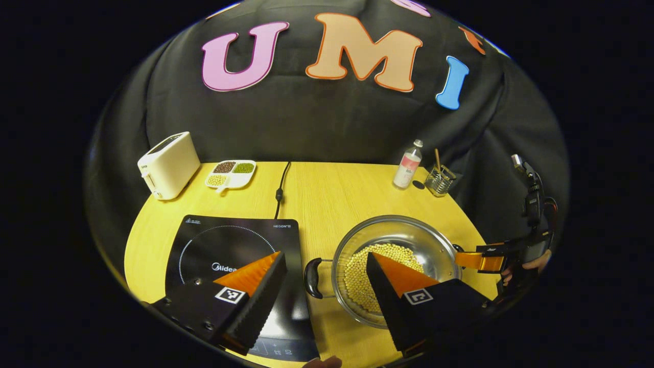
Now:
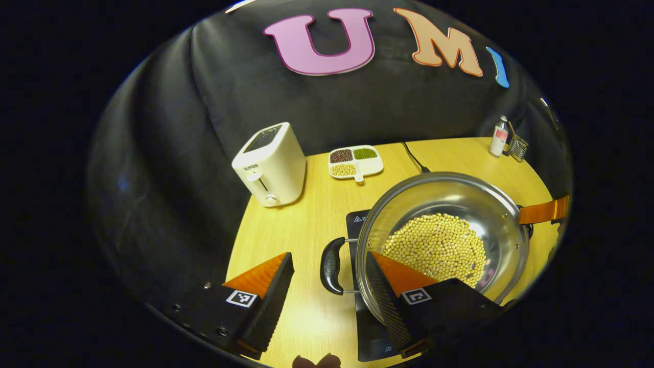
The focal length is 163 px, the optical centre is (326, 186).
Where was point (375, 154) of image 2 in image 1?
[251, 170]
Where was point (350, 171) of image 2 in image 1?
[219, 183]
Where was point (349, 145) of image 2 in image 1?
[237, 159]
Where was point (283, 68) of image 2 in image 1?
[202, 82]
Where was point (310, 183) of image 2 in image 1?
[191, 186]
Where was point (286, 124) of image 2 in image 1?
[185, 133]
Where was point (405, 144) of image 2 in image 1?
[291, 164]
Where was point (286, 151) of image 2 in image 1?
[172, 157]
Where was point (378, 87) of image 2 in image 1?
[267, 105]
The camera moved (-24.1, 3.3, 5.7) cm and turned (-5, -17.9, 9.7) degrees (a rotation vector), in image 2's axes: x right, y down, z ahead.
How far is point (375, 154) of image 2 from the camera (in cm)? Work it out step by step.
Match in image 1: (251, 170)
Lens distortion: too large to triangulate
Depth ≈ 47.7 cm
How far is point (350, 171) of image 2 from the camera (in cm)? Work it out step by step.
Match in image 1: (219, 183)
Lens distortion: too large to triangulate
Depth ≈ 43.0 cm
